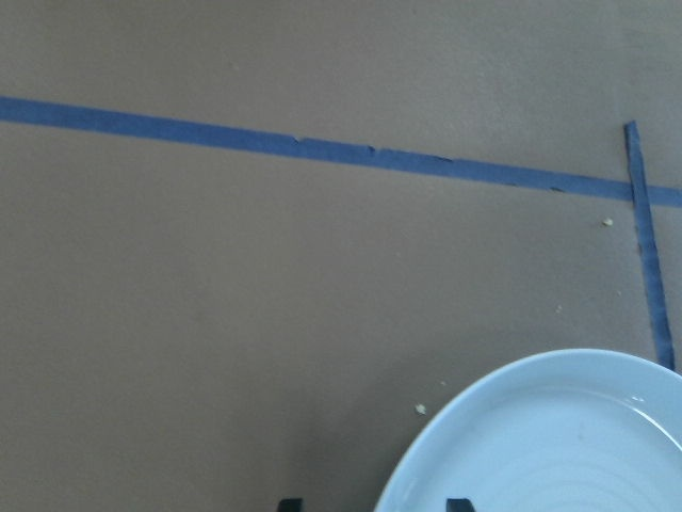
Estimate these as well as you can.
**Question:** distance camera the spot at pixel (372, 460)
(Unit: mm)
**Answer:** 176 mm

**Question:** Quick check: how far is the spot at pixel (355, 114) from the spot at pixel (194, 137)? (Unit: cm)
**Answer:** 6.8 cm

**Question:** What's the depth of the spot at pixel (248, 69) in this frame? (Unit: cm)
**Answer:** 20.6 cm

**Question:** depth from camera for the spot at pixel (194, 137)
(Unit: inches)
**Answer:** 7.5 in

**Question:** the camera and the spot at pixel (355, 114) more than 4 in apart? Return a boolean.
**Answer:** true

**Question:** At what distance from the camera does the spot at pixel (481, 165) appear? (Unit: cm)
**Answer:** 22.2 cm

